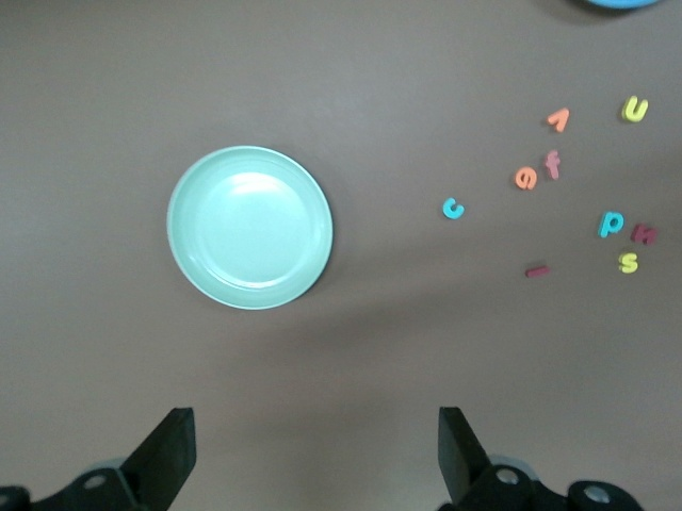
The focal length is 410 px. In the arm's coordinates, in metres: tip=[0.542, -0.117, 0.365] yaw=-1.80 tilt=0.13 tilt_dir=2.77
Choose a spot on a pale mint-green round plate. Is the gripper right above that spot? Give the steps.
Pale mint-green round plate: at (249, 217)
Going straight down, the gripper lands at: (341, 246)
Offset right in the image ≈ -0.112 m
Offset up in the image ≈ 0.039 m
Image right, in the arm's axes = (cos(yaw), sin(yaw)) = (cos(-1.80), sin(-1.80)) = (-0.227, -0.974)
Image up, in the arm's axes = (-sin(yaw), cos(yaw)) = (0.974, -0.227)
Move = offset right × image right + offset up × image up = -0.112 × (-0.227, -0.974) + 0.039 × (0.974, -0.227) = (0.063, 0.100) m
Target = tip + move = (0.542, -0.117) + (0.063, 0.100) = (0.605, -0.017) m
Length of the move = √(0.063² + 0.100²) = 0.118 m
Lined up (within 0.02 m)? 0.118 ≥ 0.02, so no
